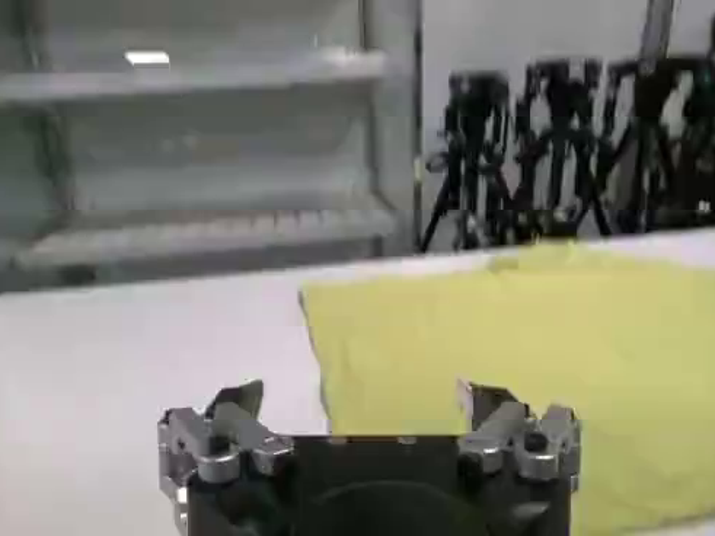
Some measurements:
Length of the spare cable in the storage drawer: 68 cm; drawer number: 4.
- Estimate the distance that separates the point located at (565, 350) and the surface at (685, 399).
- 0.10 m
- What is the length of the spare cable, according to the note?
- 68 cm
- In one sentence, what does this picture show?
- A robot gripper's view of a yellow cloth lying on a white table, with shelves and black stands in the background.
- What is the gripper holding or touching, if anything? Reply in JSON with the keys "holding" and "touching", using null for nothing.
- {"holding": null, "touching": null}
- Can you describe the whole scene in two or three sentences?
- An open gripper with dark and metallic parts is at the bottom of the view, facing a white table with a yellow cloth spread on it. Behind the table are grey shelves on the left and several black tripod-like stands on the right. The picture is somewhat blurry.
